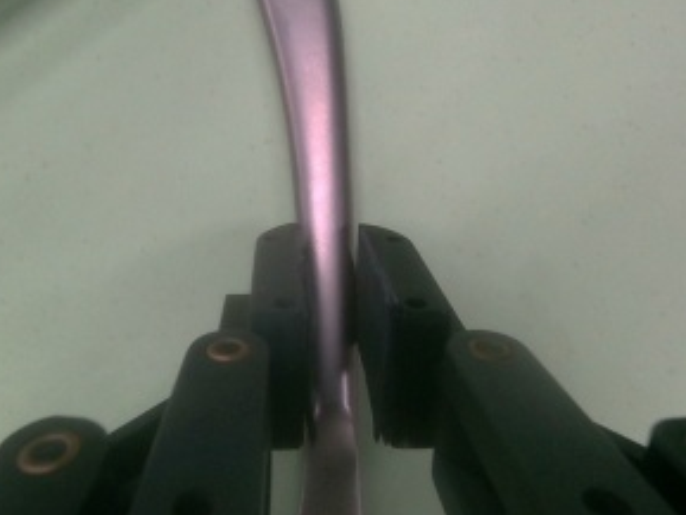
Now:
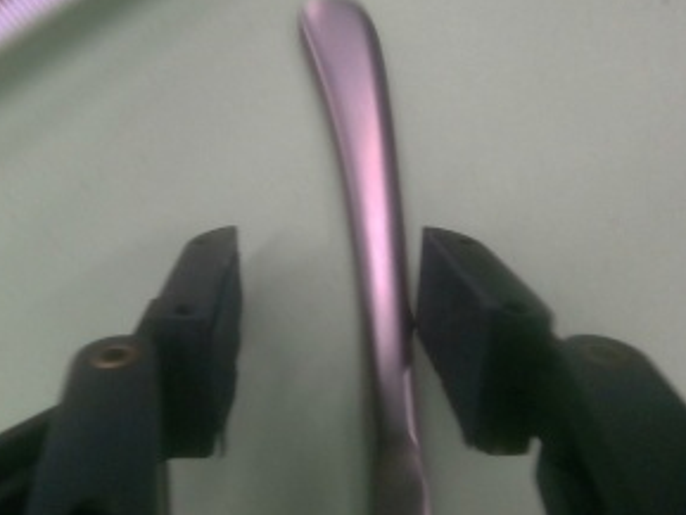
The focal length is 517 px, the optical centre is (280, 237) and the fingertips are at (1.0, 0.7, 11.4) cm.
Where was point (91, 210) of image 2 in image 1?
[38, 206]
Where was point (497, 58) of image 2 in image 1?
[469, 35]
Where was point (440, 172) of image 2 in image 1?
[394, 163]
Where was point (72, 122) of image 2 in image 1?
[14, 108]
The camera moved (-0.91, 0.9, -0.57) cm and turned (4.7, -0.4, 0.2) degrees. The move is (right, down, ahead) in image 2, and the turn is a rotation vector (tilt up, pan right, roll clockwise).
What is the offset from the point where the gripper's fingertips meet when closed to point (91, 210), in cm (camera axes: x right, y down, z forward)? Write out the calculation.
Match in image 1: (38, 206)
Lens distortion: small
Without the rotation = (38, 206) rotated by (-4.7, 0.4, -0.2) degrees = (43, 249)
Shift in x = 43 - 91 = -48 px
Pixels from centre = 43 - 280 = -237 px
Depth = (focal length * move right - pixels from centre * move ahead) / shift = (517 * (-0.91) - (-237) * (-0.57)) / (-48) = (-470.47 - 135.09) / (-48) = -605.56 / (-48) = 12.6 cm
Right of the camera = (x - centre x) * depth / focal length = (91 - 280) * 12.6 / 517 = -4.6 cm
Down from the camera = (y - centre y) * depth / focal length = (210 - 237) * 12.6 / 517 = -0.7 cm
Offset = (right, down, depth) - fingertips = (-4.6, -0.7, 12.6) - (1.0, 0.7, 11.4) = (-5.6, -1.4, 1.2) cm
Would the fingertips close on that exact spot? no
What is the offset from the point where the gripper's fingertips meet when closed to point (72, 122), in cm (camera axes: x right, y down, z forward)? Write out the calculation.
Match in image 1: (14, 108)
Lens distortion: small
Without the rotation = (14, 108) rotated by (-4.7, 0.4, -0.2) degrees = (23, 154)
Shift in x = 23 - 72 = -49 px
Pixels from centre = 23 - 280 = -257 px
Depth = (focal length * move right - pixels from centre * move ahead) / shift = (517 * (-0.91) - (-257) * (-0.57)) / (-49) = (-470.47 - 146.49) / (-49) = -616.96 / (-49) = 12.6 cm
Right of the camera = (x - centre x) * depth / focal length = (72 - 280) * 12.6 / 517 = -5.1 cm
Down from the camera = (y - centre y) * depth / focal length = (122 - 237) * 12.6 / 517 = -2.8 cm
Offset = (right, down, depth) - fingertips = (-5.1, -2.8, 12.6) - (1.0, 0.7, 11.4) = (-6.1, -3.5, 1.2) cm
Would the fingertips close on that exact spot? no
